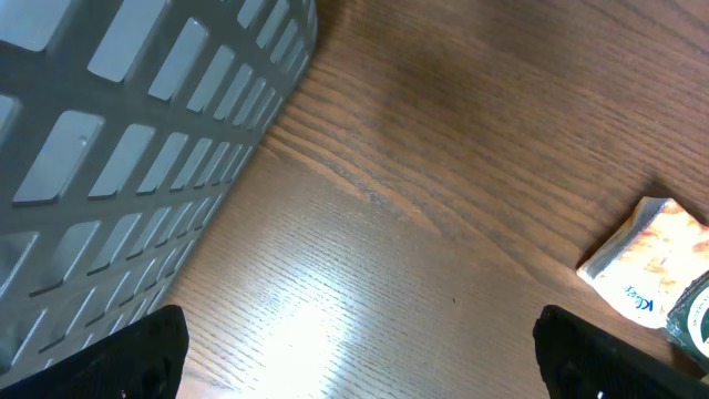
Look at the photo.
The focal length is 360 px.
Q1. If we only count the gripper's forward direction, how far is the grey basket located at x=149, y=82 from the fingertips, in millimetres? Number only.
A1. 36

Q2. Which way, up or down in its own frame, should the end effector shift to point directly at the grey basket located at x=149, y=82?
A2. up

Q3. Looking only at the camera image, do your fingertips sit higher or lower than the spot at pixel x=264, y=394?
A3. higher

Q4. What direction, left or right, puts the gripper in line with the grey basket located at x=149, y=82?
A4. left

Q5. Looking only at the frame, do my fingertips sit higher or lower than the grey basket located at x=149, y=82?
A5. lower

